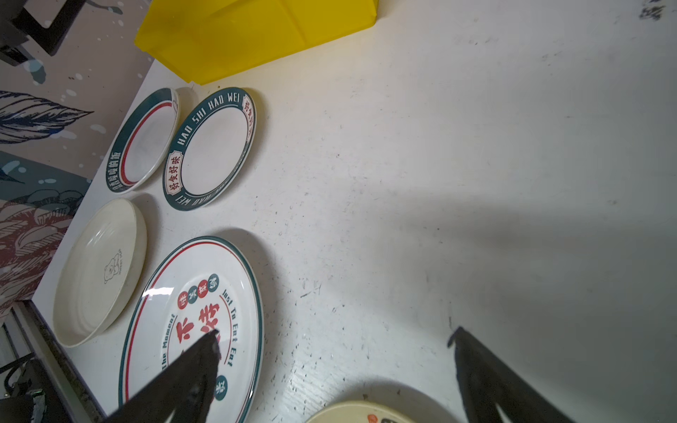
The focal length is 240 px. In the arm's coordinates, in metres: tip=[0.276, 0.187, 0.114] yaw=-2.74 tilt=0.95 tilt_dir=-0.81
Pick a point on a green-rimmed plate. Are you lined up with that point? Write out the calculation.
Green-rimmed plate: pixel (210, 146)
Where the gripper would land, going straight down: (395, 329)
Offset right in the picture ≈ -0.247 m
Offset up in the picture ≈ 0.226 m
Picture right, in the arm's axes = (cos(yaw), sin(yaw)) = (cos(-2.74), sin(-2.74)) = (-0.920, -0.391)
Picture up, in the arm's axes = (-sin(yaw), cos(yaw)) = (0.391, -0.920)
Move = offset right · picture right + offset up · picture up = -0.247 · (-0.920, -0.391) + 0.226 · (0.391, -0.920) = (0.316, -0.111) m
Target = tip + move = (0.276, 0.187) + (0.316, -0.111) = (0.592, 0.076) m
Length of the move = √(0.316² + (-0.111)²) = 0.335 m
Lined up (within 0.02 m)? 0.335 ≥ 0.02, so no
